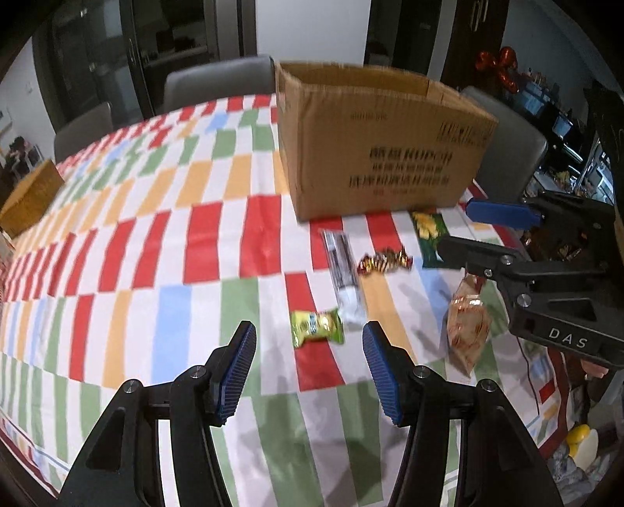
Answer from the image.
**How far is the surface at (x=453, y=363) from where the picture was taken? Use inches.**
about 7.2 inches

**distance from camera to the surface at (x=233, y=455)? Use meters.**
about 0.139 meters

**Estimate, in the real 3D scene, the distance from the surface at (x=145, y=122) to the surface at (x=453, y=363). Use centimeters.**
about 84.1 centimeters

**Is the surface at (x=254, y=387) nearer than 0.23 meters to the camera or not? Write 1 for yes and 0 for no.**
1

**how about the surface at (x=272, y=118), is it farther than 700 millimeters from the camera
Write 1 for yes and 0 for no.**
0

